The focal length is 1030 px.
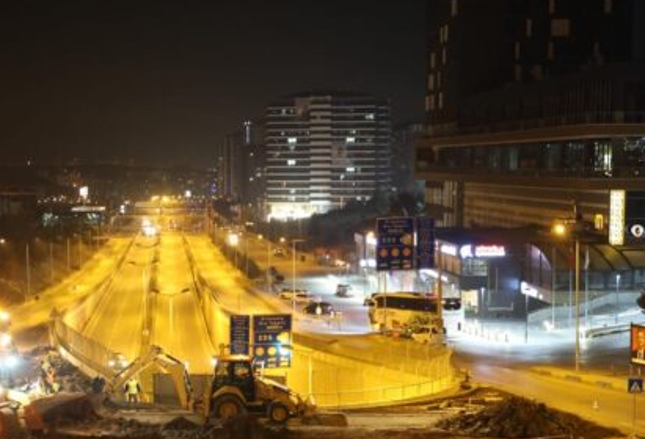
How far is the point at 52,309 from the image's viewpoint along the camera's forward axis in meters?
61.3

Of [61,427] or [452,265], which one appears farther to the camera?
[452,265]

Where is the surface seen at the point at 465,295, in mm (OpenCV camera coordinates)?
(8525, 4611, 62618)

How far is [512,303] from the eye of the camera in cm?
6447

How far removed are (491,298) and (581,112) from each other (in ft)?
52.3

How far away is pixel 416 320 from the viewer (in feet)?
167

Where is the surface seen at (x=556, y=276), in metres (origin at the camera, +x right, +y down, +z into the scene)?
(13.25, 3.31, 59.98)

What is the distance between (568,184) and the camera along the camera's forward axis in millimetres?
70662

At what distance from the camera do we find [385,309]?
53189 mm

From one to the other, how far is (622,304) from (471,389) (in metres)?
23.6

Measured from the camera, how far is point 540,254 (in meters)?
62.5

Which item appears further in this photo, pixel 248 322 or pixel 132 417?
pixel 248 322

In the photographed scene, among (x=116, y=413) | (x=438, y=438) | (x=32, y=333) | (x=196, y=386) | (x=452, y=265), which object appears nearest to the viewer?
(x=438, y=438)

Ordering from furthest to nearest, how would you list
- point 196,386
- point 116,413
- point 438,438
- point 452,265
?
1. point 452,265
2. point 196,386
3. point 116,413
4. point 438,438

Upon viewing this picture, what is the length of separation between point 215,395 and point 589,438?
34.9 ft

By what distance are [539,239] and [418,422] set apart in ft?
118

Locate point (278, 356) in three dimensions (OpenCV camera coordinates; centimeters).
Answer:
(-169, 530, 3940)

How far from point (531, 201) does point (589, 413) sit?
46857mm

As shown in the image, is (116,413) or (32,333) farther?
(32,333)

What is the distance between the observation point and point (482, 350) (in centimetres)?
4790

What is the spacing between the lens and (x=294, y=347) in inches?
1873

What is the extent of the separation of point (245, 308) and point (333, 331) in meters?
11.9

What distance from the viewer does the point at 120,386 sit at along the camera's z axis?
35988 mm
